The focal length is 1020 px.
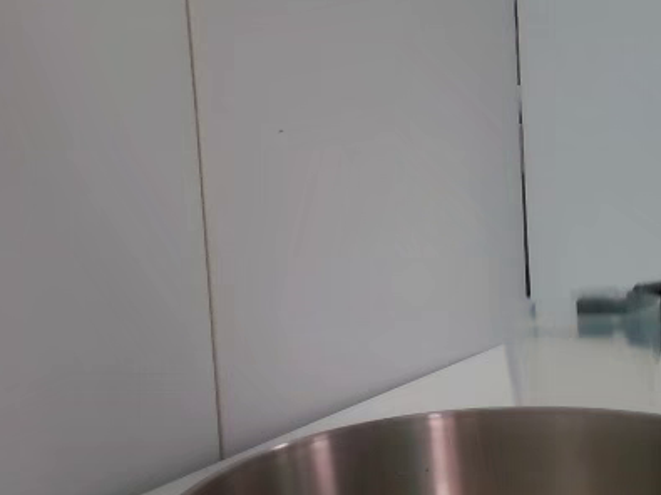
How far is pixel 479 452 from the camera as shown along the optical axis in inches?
15.75

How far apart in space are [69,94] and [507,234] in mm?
470

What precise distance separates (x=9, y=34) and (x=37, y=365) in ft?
0.579

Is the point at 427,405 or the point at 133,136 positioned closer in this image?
the point at 133,136

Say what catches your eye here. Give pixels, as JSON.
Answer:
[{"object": "clear grain cup", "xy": [586, 352]}]

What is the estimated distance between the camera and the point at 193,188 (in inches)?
25.26

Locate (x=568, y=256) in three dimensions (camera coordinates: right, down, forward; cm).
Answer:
(21.6, 0.8, 91.7)

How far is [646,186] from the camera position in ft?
2.820

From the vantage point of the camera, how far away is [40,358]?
56.4 centimetres

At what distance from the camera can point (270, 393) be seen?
0.697 m

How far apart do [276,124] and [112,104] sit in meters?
0.134

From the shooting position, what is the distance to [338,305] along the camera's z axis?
747mm

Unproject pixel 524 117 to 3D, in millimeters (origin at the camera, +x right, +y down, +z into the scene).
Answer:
(179, -120, 929)

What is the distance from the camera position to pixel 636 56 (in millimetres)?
851

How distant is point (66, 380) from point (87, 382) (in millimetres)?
14

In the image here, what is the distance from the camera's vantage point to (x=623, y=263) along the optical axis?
883 mm

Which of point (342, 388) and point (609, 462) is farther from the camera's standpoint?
point (342, 388)

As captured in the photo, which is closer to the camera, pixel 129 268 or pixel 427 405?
pixel 129 268
